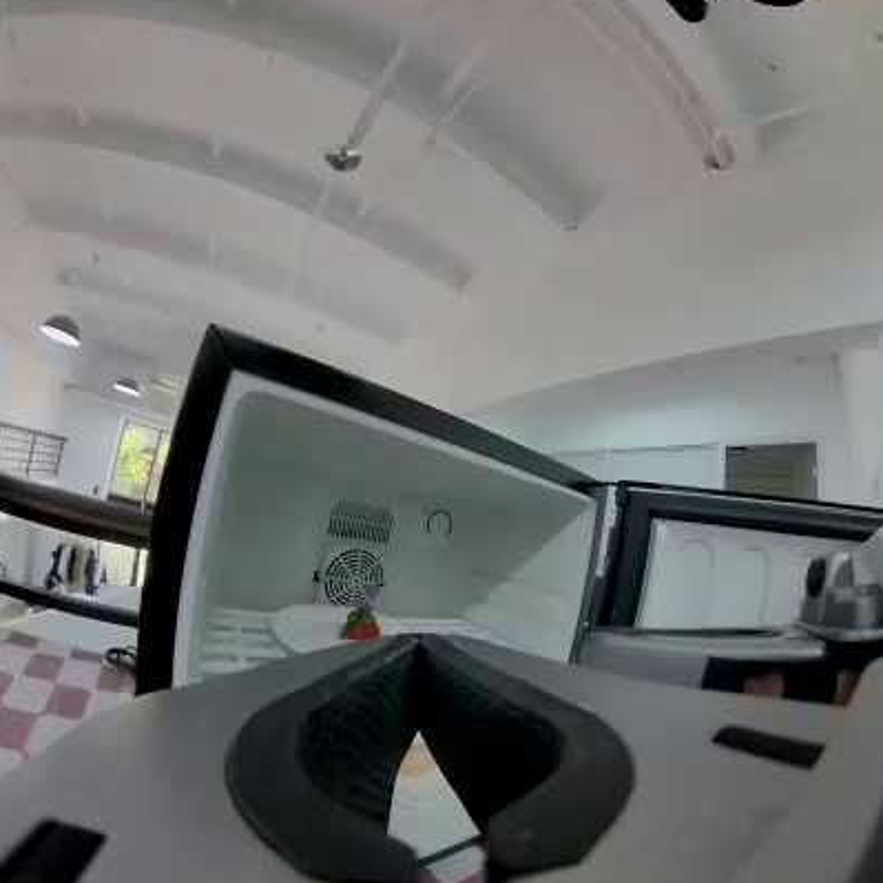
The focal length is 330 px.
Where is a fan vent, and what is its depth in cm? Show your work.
Location: (352, 580)
Endpoints: (321, 578), (381, 578)
Size in pixels = 381 − 321 = 60 px
True size ≈ 7.7 cm
Depth = focal length × true size / size in pixels = 330 × 7.7 / 60 = 42.4 cm
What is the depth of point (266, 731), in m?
0.053
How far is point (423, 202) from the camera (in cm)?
241.4
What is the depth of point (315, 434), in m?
0.243
